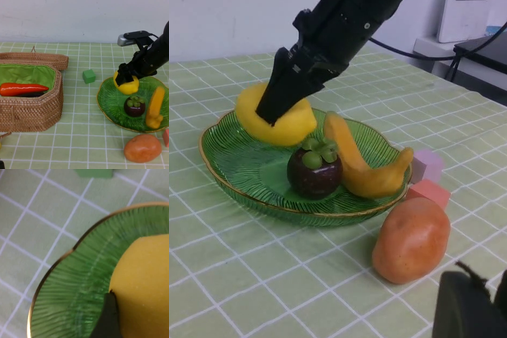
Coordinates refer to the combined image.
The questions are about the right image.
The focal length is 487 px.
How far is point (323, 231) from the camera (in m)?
0.499
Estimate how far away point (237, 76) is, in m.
0.838
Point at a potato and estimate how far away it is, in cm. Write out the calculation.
Position in the image: (412, 239)
Edges: (381, 227), (443, 256)
Size in the image = sqrt((443 - 381)^2 + (256 - 227)^2) = 68 px
Physical size: about 6.0 cm
Depth = focal length * physical size / size in the image = 487 * 6.0 / 68 = 43.0 cm
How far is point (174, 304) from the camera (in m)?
0.379
